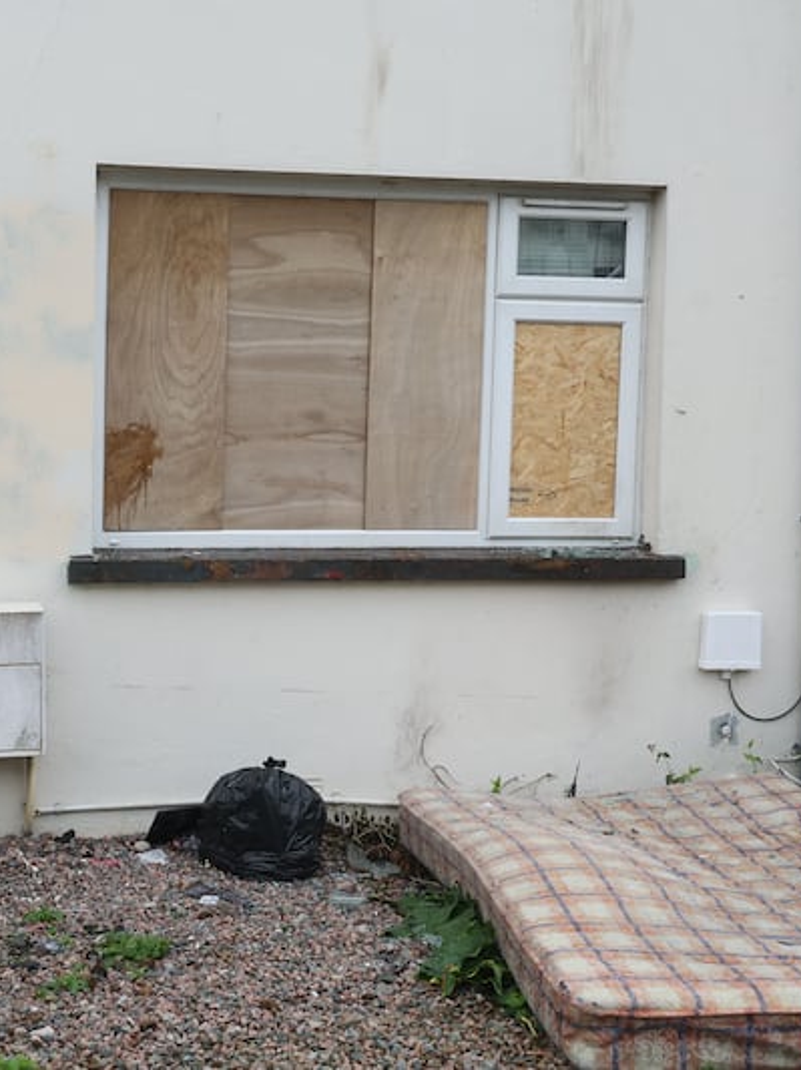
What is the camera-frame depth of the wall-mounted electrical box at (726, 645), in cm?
659.8
